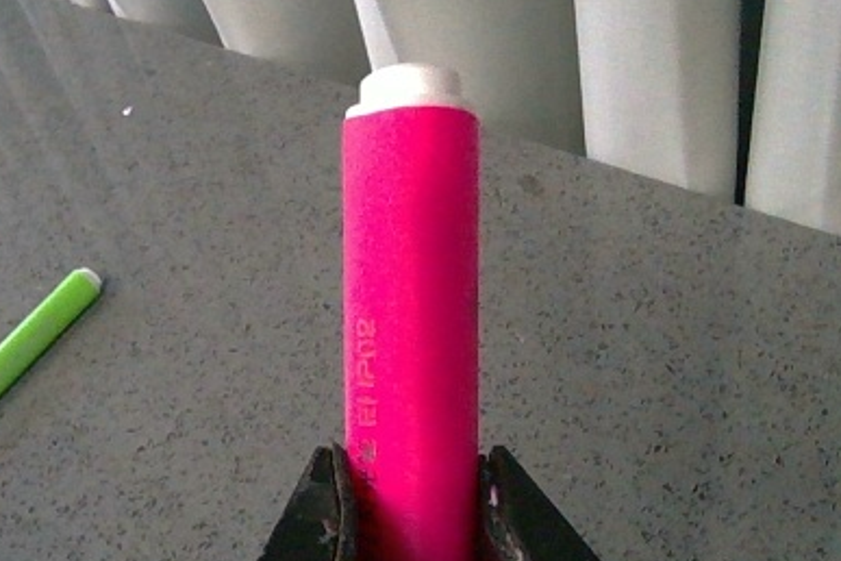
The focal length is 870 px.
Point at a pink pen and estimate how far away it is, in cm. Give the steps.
Position in the image: (409, 129)
Opposite edges: (346, 429), (477, 430)
Size in the image = sqrt((477 - 346)^2 + (430 - 429)^2) = 131 px
Actual size ≈ 1.4 cm
Distance = focal length * actual size / size in the image = 870 * 1.4 / 131 = 9.3 cm
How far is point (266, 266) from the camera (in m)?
0.383
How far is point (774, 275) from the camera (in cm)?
30.9
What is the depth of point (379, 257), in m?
0.093
